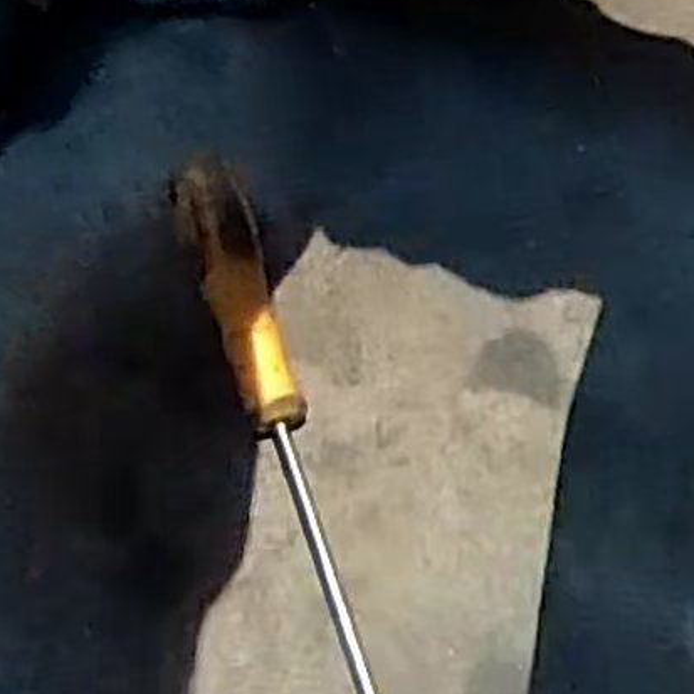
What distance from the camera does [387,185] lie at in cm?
50.9

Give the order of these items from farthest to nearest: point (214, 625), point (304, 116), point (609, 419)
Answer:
point (304, 116) > point (609, 419) > point (214, 625)

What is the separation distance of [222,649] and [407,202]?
208 mm

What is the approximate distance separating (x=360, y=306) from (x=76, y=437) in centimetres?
13.1

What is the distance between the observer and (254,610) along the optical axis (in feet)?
1.400

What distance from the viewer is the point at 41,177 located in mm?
491

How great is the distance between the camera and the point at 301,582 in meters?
0.434

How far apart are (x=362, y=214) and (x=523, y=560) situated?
0.532 ft

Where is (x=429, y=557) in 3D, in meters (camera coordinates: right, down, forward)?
(0.030, 0.079, 0.441)

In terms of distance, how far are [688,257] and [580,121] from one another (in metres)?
0.083

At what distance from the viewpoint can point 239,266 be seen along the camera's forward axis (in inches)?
17.78

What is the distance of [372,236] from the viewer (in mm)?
497

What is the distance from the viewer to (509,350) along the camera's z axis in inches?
18.82

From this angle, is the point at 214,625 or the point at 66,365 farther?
the point at 66,365

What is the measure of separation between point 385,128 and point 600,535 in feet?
0.669

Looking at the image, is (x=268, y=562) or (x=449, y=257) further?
(x=449, y=257)

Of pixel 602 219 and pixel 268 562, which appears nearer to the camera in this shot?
pixel 268 562

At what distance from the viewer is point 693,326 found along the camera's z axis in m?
0.491

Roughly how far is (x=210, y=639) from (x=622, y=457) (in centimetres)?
17.8

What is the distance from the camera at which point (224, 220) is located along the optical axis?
45.7 cm

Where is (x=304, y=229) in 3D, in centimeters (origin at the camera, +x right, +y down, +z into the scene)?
(-1.9, -5.2, 49.4)

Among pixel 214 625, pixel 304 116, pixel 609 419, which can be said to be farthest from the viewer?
pixel 304 116

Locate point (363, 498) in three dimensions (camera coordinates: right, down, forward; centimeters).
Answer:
(0.6, 5.8, 44.6)
